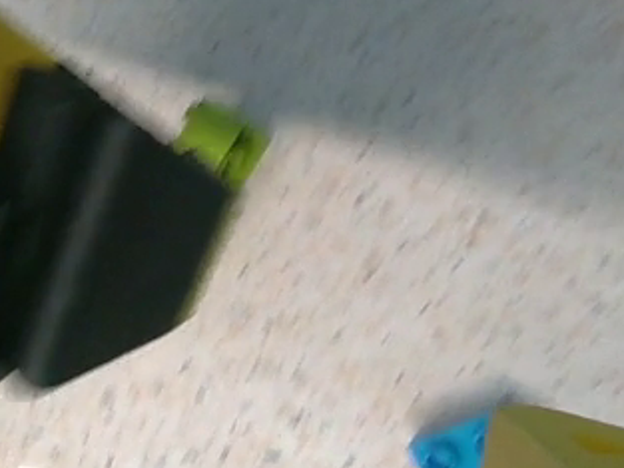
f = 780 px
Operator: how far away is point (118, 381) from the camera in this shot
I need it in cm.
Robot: approx. 30 cm
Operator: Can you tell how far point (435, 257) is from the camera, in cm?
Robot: approx. 28 cm
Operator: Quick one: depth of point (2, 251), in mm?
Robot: approx. 135 mm
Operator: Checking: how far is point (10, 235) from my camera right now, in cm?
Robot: approx. 14 cm
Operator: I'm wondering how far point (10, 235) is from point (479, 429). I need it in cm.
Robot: approx. 16 cm
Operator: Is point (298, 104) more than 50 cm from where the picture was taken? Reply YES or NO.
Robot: NO
